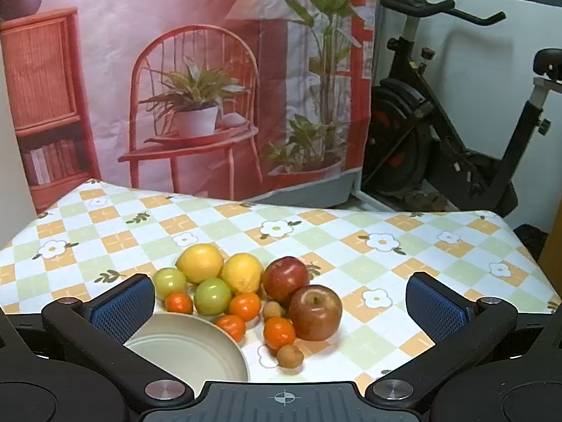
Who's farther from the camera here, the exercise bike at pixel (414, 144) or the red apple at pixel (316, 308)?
exercise bike
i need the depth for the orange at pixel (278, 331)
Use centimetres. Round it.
41
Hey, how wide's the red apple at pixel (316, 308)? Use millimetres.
62
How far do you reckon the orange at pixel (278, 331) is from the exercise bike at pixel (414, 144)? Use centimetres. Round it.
121
